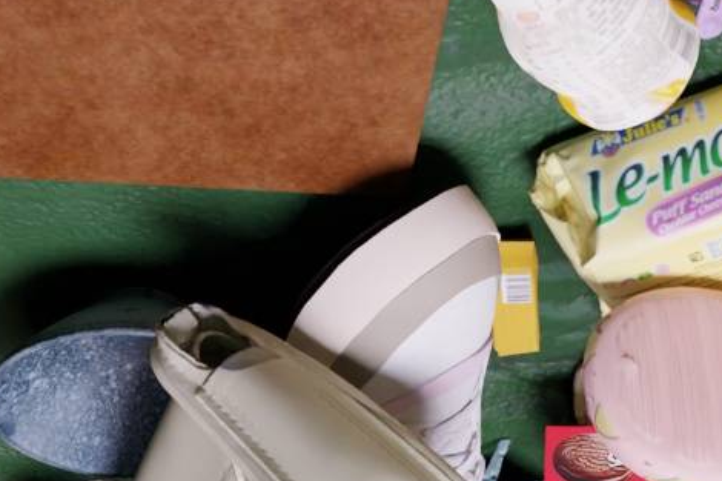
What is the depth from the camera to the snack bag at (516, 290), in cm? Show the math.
Edges: (514, 240), (517, 355)
True size across the view: about 5.8 cm
Size in pixels = sqrt((517 - 514)^2 + (355 - 240)^2) = 115 px
Focal length: about 1410 px
Depth = focal length * true size / size in pixels = 1410 * 5.8 / 115 = 71.1 cm
